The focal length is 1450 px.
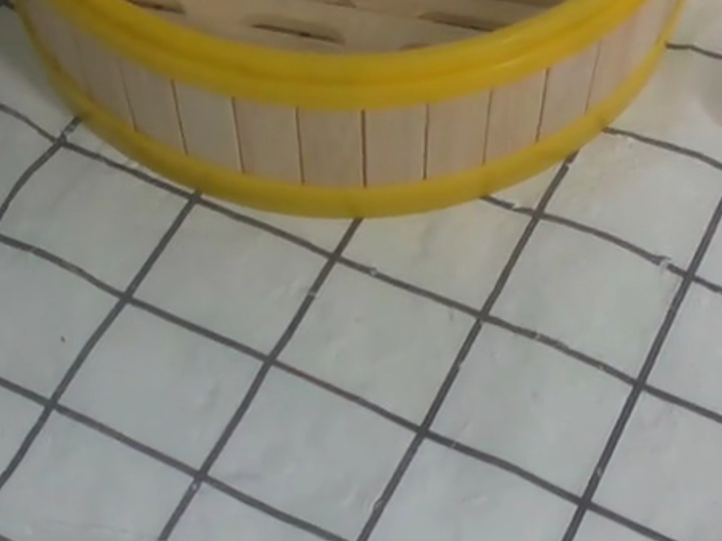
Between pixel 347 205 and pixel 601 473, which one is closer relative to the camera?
pixel 601 473

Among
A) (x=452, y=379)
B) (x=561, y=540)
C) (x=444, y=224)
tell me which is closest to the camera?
(x=561, y=540)

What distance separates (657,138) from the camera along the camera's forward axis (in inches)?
17.68

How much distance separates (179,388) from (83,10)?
0.11 meters

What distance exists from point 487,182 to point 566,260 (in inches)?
1.32

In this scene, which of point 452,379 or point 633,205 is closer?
point 452,379

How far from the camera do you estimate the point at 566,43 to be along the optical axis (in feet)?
1.30

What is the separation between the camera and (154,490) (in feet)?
1.28

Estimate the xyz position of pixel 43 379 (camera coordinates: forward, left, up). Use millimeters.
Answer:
(409, 90, -31)

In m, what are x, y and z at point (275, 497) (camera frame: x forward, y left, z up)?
(0.387, 0.023, -0.061)

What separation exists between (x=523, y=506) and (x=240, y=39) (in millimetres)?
163

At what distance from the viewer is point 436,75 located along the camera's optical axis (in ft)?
1.26

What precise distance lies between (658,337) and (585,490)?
53mm

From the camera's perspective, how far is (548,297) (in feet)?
1.38

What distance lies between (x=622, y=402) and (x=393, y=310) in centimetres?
7.0

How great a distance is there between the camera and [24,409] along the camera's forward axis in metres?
0.40

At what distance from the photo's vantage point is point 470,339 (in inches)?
16.22

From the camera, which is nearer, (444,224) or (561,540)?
(561,540)

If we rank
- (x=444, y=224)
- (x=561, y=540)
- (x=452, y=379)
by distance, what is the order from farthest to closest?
(x=444, y=224) → (x=452, y=379) → (x=561, y=540)

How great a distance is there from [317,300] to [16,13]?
0.494ft

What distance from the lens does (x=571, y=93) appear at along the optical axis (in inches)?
16.46

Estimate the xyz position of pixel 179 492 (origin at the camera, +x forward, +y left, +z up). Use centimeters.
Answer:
(38.8, 4.9, -6.0)

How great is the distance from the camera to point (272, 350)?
41.2 cm
